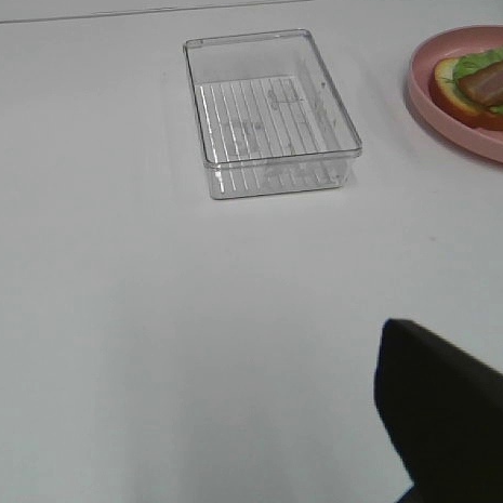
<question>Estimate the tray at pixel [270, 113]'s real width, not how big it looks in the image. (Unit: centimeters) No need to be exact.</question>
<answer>About 14 centimeters.</answer>
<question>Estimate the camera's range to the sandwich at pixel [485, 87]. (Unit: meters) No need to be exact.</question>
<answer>About 0.51 meters.</answer>
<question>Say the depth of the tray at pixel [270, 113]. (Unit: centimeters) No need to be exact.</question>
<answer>About 56 centimeters.</answer>
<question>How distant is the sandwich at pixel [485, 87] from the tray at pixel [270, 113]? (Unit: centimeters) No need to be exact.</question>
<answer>About 20 centimeters.</answer>
